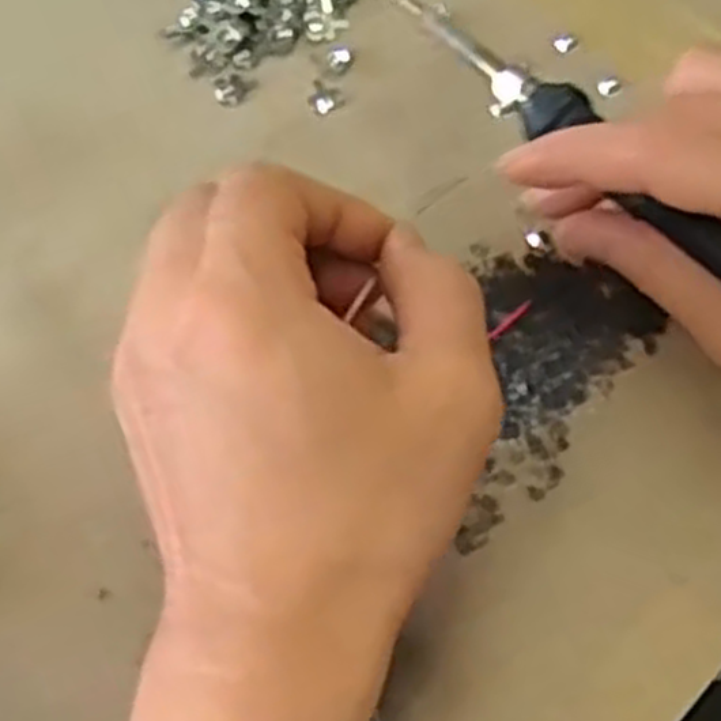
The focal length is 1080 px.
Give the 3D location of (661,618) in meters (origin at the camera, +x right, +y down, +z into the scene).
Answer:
(0.089, 0.077, 0.313)

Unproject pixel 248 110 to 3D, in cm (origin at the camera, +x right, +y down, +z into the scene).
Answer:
(-3.9, -8.9, 39.2)

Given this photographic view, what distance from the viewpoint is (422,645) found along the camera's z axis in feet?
1.043

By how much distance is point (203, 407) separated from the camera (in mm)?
248

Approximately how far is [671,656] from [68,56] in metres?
0.292

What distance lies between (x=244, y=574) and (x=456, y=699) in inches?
3.84

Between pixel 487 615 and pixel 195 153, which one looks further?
pixel 195 153

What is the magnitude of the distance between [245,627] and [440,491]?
0.051 meters

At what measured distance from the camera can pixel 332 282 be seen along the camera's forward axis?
1.003ft

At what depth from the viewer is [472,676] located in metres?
0.314

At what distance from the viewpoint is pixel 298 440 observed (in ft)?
0.781

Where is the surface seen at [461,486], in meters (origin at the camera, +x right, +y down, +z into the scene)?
(0.024, 0.029, 0.249)

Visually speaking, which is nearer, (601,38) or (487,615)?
(487,615)

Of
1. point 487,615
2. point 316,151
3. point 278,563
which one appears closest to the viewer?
point 278,563

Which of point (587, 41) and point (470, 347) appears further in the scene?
point (587, 41)

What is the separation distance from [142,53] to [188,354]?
19.3 cm

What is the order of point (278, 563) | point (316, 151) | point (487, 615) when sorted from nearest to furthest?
1. point (278, 563)
2. point (487, 615)
3. point (316, 151)

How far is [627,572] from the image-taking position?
0.319 m

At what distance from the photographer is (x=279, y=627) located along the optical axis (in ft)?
0.795

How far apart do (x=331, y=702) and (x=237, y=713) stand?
0.065ft

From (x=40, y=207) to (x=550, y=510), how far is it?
0.202 meters

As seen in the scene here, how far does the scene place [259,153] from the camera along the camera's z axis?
1.263 feet
